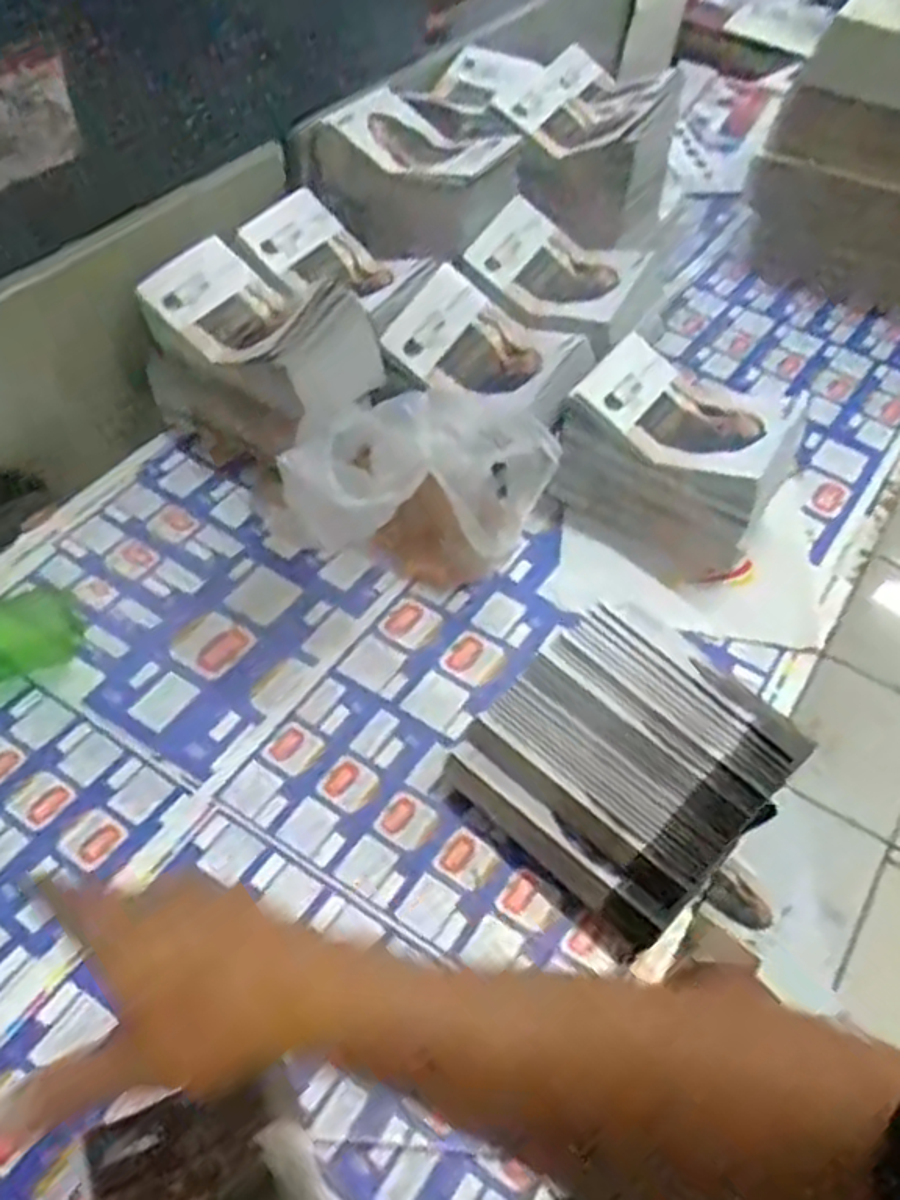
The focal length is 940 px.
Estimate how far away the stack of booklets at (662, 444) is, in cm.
82.0
